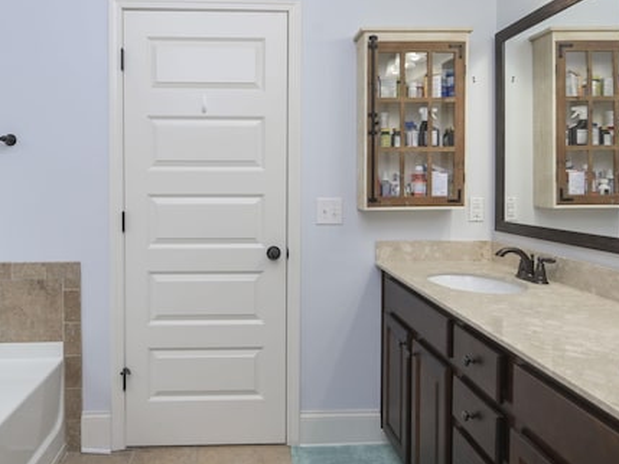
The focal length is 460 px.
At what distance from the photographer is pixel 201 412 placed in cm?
228

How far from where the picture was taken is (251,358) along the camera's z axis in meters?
2.30

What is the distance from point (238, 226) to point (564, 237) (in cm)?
140

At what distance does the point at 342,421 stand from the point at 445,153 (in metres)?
1.42

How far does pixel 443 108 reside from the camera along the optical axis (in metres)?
2.20

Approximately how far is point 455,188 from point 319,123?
72 cm

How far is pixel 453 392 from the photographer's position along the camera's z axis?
5.04 feet

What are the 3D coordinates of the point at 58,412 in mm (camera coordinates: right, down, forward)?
(-1207, 868, 2186)

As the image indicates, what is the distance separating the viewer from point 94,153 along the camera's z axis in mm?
2174

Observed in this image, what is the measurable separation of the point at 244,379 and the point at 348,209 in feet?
3.25

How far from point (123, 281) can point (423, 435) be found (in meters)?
1.50

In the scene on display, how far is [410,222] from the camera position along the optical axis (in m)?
2.36

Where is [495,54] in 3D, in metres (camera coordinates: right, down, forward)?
(0.91, -0.88, 2.31)

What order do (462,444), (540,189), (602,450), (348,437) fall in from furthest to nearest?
(348,437), (540,189), (462,444), (602,450)

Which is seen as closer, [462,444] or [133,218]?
[462,444]

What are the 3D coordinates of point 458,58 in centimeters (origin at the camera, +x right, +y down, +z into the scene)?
(68, -80, 213)

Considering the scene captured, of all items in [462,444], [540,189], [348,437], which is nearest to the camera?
[462,444]

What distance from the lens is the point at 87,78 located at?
2.15m

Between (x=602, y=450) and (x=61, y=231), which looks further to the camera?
(x=61, y=231)

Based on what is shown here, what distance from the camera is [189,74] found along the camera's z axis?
7.20 feet

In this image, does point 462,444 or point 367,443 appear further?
point 367,443

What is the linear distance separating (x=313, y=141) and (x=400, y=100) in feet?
1.48

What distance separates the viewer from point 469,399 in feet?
4.64
